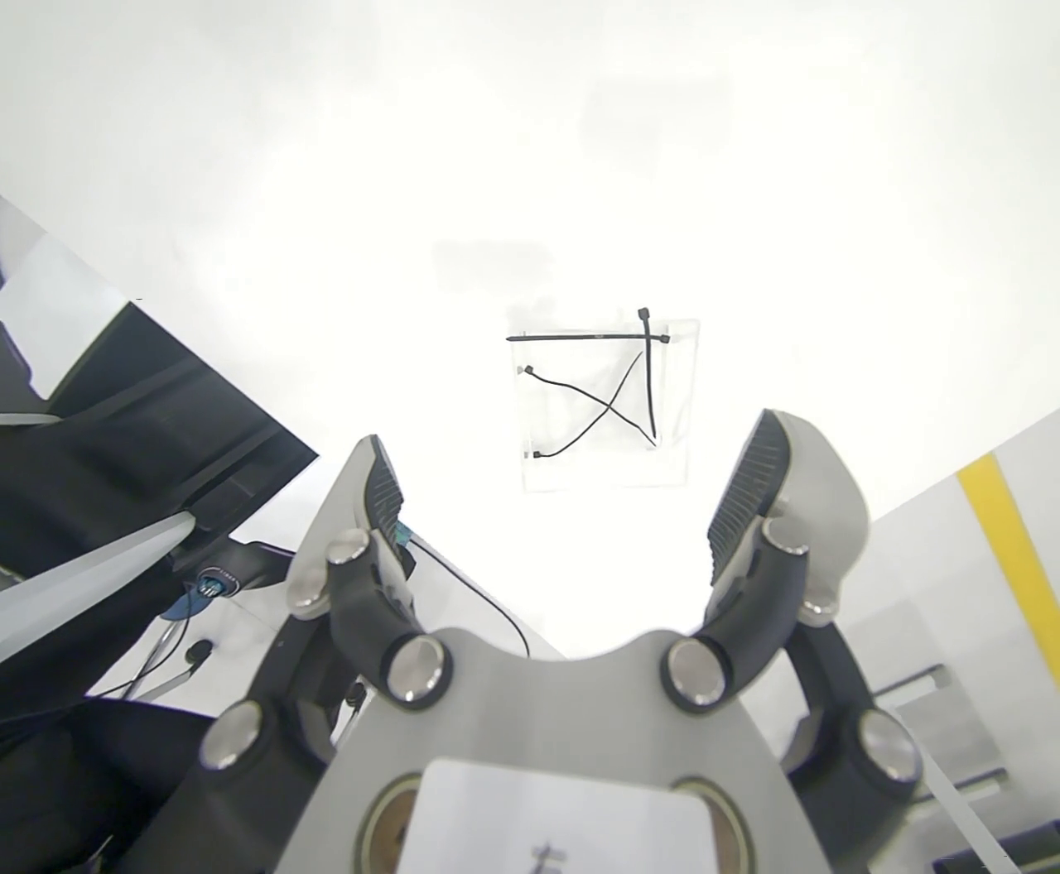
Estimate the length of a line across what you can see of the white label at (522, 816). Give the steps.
True span ~ 3.5 cm
Opposite edges: (412, 816), (709, 816)
Apparent span = 709 - 412 = 297 px
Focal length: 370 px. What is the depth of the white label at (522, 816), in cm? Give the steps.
Distance = focal length * true span / apparent span = 370 * 3.5 / 297 = 4.4 cm
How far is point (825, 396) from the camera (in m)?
0.232
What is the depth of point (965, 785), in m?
1.414
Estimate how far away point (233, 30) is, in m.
0.170
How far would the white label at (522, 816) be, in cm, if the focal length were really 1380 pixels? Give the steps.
Distance = focal length * true span / apparent span = 1380 * 3.5 / 297 = 16.3 cm
